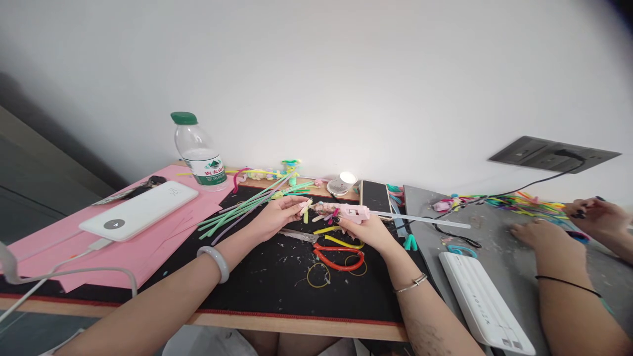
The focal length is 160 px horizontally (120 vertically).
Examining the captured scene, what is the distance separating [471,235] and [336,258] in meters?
0.362

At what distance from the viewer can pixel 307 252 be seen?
0.298 meters

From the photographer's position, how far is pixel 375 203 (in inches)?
15.83

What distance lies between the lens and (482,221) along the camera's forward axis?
444 mm

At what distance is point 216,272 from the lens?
0.687ft

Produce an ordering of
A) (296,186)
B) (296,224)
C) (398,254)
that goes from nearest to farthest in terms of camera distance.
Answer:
(398,254)
(296,224)
(296,186)

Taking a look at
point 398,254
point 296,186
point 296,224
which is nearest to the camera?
point 398,254

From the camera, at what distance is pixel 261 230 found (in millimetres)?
254

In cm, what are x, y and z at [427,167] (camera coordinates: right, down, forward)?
(46.3, -6.3, 65.1)

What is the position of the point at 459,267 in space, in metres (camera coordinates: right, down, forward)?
(0.269, 0.221, 0.293)

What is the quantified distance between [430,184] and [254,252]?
585 millimetres

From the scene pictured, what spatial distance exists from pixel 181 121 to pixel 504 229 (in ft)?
2.646

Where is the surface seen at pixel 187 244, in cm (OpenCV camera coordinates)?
(-22.5, 15.5, 27.3)

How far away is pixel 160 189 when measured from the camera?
31.7 centimetres

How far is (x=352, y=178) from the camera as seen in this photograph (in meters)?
0.416

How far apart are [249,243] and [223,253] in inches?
1.44

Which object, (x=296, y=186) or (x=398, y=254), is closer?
(x=398, y=254)

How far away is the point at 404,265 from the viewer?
9.79 inches

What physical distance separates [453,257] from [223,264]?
0.411 m

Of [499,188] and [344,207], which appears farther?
[499,188]

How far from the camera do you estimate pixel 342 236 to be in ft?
1.114

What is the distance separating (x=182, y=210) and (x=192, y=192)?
52 mm
